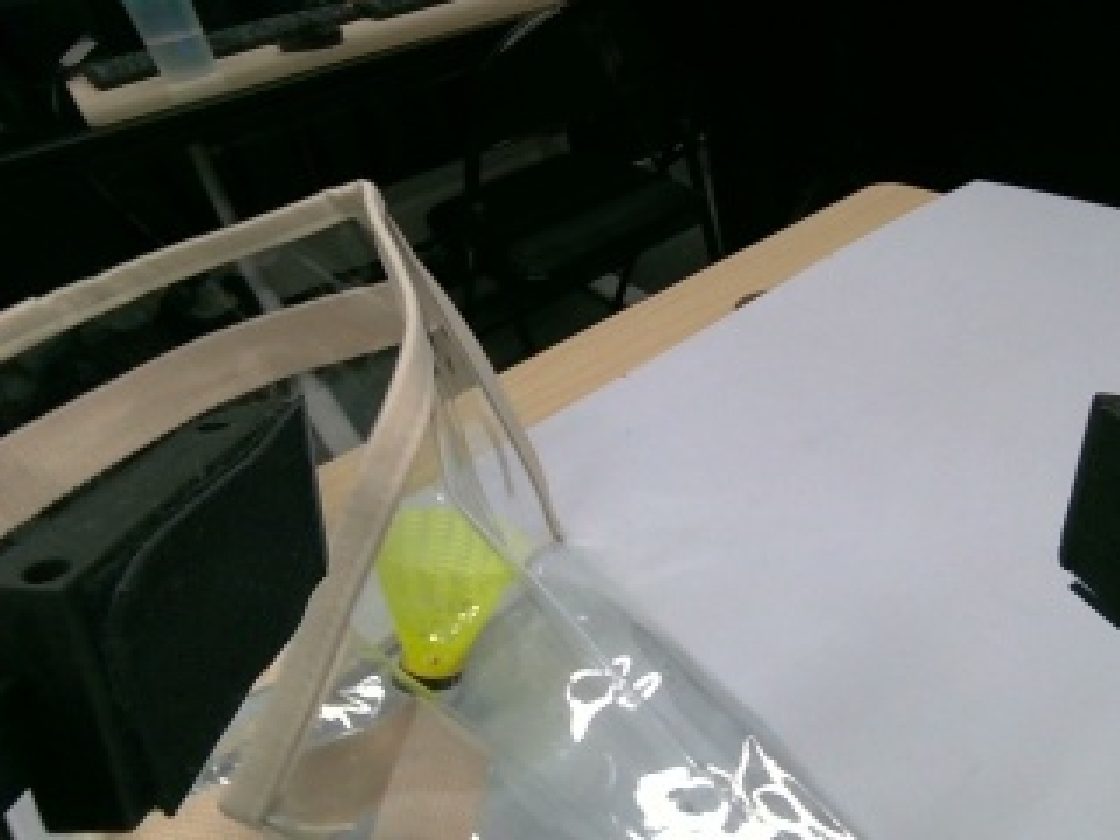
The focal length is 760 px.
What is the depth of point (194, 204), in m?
1.406
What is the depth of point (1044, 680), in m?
0.296
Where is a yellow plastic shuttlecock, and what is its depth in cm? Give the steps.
Pixel: (442, 568)
Opposite edges: (401, 641), (469, 522)
Size in pixels = √((469 - 401)² + (641 - 522)²) = 137 px
Real size ≈ 5.3 cm
Depth = focal length · real size / size in pixels = 760 · 5.3 / 137 = 29.4 cm
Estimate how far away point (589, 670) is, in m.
0.326
